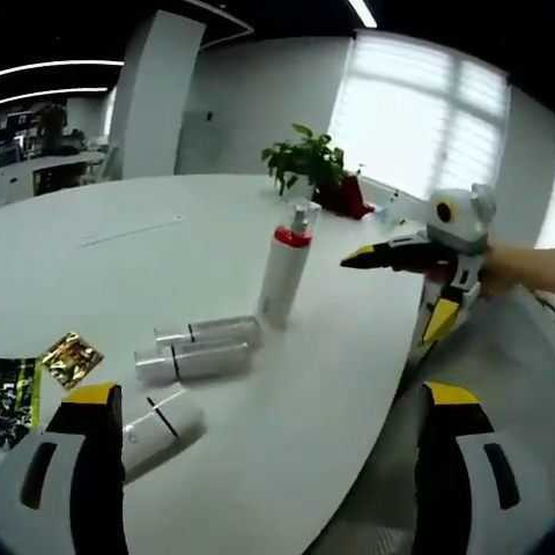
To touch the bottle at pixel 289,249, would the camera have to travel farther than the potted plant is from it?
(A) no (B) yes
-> A
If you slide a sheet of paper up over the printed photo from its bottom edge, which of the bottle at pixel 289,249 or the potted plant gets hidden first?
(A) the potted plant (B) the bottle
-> B
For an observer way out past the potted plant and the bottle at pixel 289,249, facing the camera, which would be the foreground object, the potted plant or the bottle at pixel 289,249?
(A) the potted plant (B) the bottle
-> A
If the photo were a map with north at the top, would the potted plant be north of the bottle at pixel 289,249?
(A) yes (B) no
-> A
